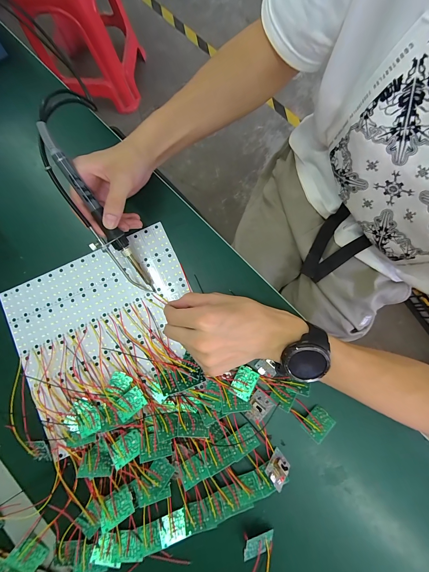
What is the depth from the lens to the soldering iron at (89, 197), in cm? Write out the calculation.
Opposite edges: (36, 126), (153, 290)
Real size parallel to the image plane: about 23.9 cm
Size in the image = sqrt((153 - 36)^2 + (290 - 126)^2) = 201 px
Focal length: about 250 px
Depth = focal length * real size / size in the image = 250 * 23.9 / 201 = 29.7 cm
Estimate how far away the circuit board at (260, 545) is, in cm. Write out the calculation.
Opposite edges: (272, 529), (244, 561)
Real size parallel to the image plane: about 4.7 cm
Size in the image = sqrt((272 - 244)^2 + (561 - 529)^2) = 43 px
Depth = focal length * real size / size in the image = 250 * 4.7 / 43 = 27.3 cm
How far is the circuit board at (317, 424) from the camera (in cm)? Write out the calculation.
Opposite edges: (307, 412), (328, 433)
Real size parallel to the image plane: about 3.4 cm
Size in the image = sqrt((328 - 307)^2 + (433 - 412)^2) = 30 px
Depth = focal length * real size / size in the image = 250 * 3.4 / 30 = 28.3 cm
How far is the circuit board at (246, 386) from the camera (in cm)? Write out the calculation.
Opposite edges: (251, 368), (237, 397)
Real size parallel to the image plane: about 3.9 cm
Size in the image = sqrt((251 - 237)^2 + (397 - 368)^2) = 32 px
Depth = focal length * real size / size in the image = 250 * 3.9 / 32 = 30.5 cm
